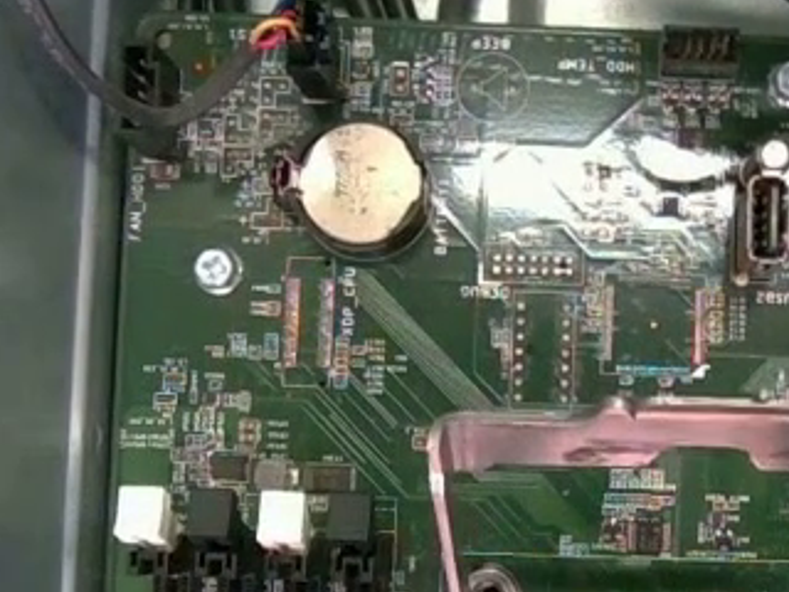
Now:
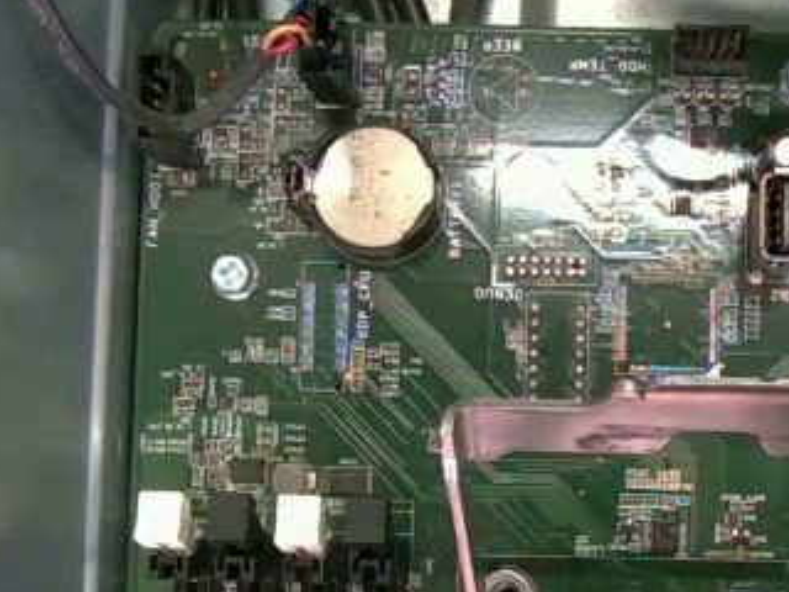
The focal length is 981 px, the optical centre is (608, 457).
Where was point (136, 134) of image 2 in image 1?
[120, 125]
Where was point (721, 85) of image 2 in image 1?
[709, 87]
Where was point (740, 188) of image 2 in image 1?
[727, 190]
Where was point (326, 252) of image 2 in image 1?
[311, 248]
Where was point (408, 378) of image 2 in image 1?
[392, 375]
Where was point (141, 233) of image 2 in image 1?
[124, 225]
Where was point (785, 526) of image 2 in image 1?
[768, 527]
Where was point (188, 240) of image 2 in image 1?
[171, 234]
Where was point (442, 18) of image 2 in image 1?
[430, 15]
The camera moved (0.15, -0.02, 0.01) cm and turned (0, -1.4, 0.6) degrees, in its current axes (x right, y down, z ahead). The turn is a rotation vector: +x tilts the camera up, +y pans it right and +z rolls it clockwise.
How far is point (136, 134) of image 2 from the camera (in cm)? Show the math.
In image 1: (120, 125)
Lens distortion: small
Without the rotation = (120, 125) rotated by (0, 1.4, -0.6) degrees = (146, 134)
Shift in x = 146 - 136 = 10 px
Pixels from centre = 146 - 608 = -462 px
Depth = (focal length * move right - pixels from centre * move ahead) / shift = (981 * 0.15 - (-462) * 0.01) / 10 = (147.15 - (-4.62)) / 10 = 151.77 / 10 = 15.2 cm
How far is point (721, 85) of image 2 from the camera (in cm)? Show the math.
In image 1: (709, 87)
Lens distortion: small
Without the rotation = (709, 87) rotated by (0, 1.4, -0.6) degrees = (729, 85)
Shift in x = 729 - 721 = 8 px, too small to triangulate
Estimated depth ≈ 16.6 cm
